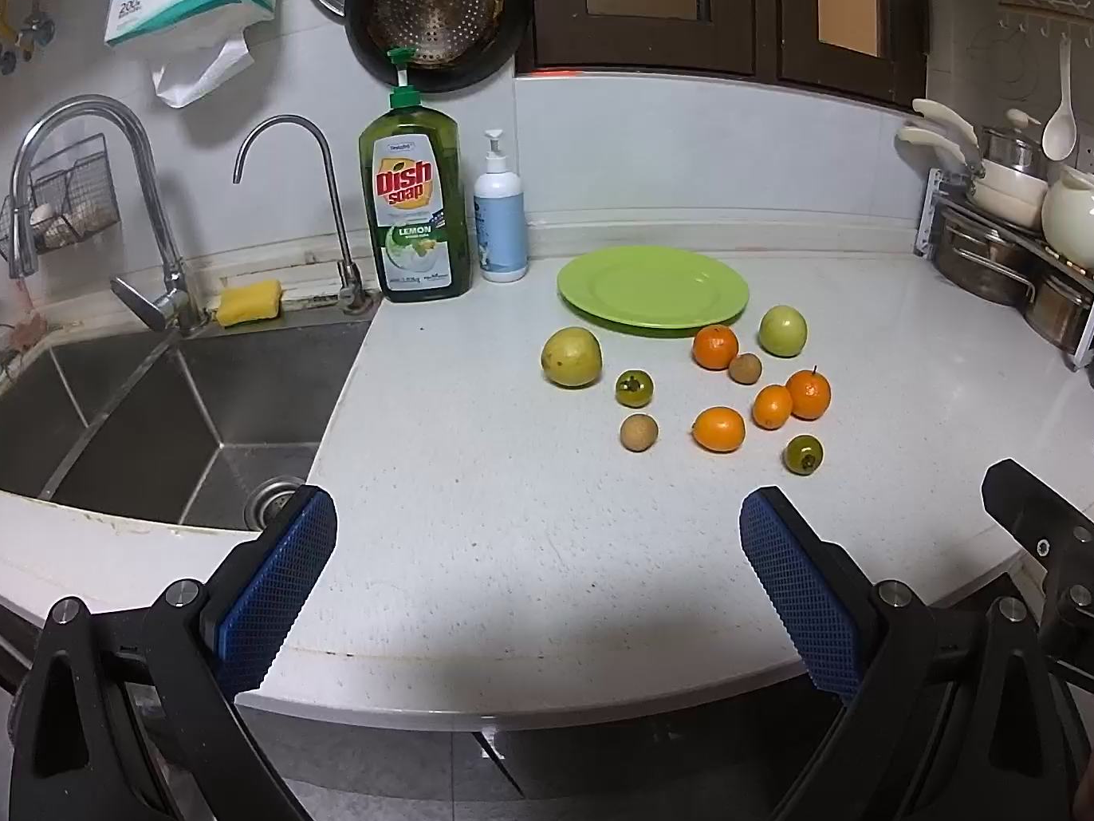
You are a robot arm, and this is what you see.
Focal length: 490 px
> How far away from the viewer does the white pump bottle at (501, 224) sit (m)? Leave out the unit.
0.562
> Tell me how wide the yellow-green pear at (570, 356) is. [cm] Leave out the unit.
5.0
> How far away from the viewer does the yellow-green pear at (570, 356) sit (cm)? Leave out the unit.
38.9
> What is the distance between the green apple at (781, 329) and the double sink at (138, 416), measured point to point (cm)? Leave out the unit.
75.6
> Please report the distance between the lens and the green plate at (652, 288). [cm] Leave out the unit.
56.5
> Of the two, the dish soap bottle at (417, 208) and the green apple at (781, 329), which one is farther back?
dish soap bottle
